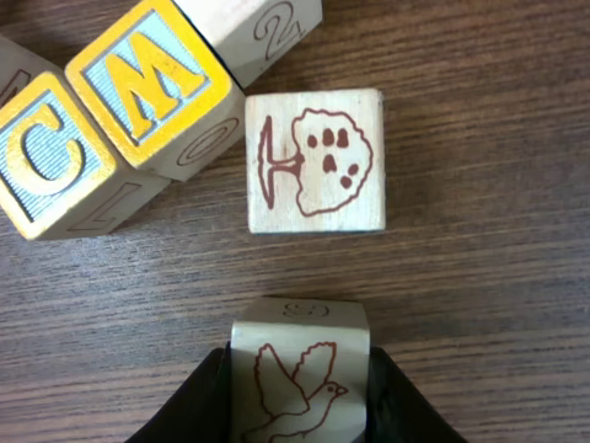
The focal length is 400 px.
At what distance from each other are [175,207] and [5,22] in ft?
0.266

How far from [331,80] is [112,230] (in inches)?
3.14

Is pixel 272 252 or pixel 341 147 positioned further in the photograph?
pixel 272 252

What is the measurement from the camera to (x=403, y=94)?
113 mm

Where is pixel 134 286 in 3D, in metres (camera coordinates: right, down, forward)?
(-0.049, 0.020, 0.122)

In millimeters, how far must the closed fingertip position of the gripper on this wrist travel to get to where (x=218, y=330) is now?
34

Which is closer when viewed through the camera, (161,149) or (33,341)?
(161,149)

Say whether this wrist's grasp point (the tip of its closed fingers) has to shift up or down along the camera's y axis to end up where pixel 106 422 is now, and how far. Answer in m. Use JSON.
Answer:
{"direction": "down", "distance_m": 0.028}

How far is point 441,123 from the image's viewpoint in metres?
0.112

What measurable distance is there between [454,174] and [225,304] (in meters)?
0.076

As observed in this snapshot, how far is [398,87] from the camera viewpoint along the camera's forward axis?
11.3 centimetres

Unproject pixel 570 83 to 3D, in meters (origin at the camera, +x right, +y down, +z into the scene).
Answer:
(0.076, -0.038, 0.108)

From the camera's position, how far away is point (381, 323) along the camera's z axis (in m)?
0.114

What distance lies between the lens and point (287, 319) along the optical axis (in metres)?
0.091

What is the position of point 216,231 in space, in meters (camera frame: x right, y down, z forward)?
(-0.023, 0.003, 0.119)

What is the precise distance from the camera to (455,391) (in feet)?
0.366

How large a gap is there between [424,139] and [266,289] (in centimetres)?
6.3

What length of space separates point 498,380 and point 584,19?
102mm

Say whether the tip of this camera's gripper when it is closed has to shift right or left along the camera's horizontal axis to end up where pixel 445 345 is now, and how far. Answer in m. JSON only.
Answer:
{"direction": "right", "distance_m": 0.042}

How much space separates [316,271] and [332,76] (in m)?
0.056

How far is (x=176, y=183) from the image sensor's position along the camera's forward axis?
0.120 m

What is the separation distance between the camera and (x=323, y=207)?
8.5 centimetres

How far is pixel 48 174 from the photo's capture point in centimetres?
9.2

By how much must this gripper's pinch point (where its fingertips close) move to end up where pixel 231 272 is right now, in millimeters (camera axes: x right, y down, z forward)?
(-19, -19, 24)

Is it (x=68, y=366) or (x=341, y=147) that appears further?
(x=68, y=366)
